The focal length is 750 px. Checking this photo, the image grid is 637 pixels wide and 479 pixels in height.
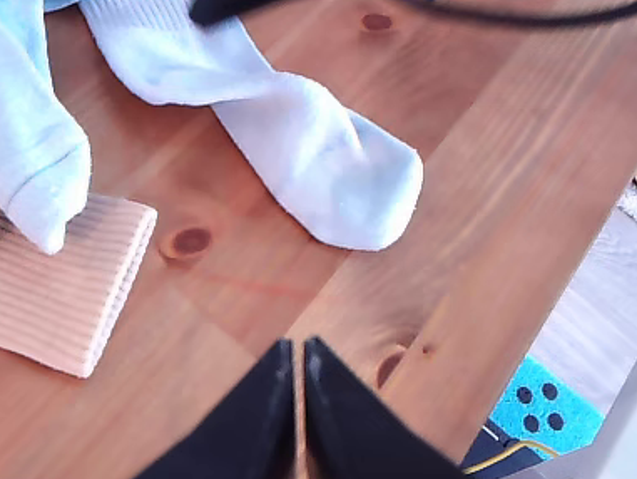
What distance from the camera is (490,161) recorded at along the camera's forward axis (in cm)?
37.4

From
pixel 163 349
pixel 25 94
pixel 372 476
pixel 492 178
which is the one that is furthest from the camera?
pixel 492 178

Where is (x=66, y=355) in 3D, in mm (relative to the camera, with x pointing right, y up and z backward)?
(-91, -42, -271)

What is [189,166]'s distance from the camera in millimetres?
326

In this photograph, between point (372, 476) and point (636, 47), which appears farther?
point (636, 47)

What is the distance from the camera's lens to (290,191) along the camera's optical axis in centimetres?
32.2

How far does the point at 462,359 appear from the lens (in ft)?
1.082

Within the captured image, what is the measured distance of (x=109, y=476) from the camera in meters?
0.272

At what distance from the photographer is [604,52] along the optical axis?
0.425 meters

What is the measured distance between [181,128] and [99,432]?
134 millimetres

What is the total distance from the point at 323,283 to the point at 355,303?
1.6cm

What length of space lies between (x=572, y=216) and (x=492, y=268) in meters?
0.056

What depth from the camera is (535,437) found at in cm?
110.9

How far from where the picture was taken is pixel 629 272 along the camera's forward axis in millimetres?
1280

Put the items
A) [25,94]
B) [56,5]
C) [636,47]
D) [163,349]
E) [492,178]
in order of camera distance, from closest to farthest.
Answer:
[25,94], [163,349], [56,5], [492,178], [636,47]

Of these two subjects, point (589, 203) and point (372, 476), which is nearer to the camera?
point (372, 476)

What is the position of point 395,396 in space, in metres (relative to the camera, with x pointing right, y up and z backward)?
(0.031, -0.064, -0.315)

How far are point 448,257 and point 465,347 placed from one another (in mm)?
41

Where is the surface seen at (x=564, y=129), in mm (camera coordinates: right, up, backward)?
(126, 57, -395)

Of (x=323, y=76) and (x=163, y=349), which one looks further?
(x=323, y=76)

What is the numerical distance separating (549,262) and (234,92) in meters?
0.167

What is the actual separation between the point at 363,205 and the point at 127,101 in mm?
114

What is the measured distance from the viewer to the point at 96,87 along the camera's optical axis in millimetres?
327
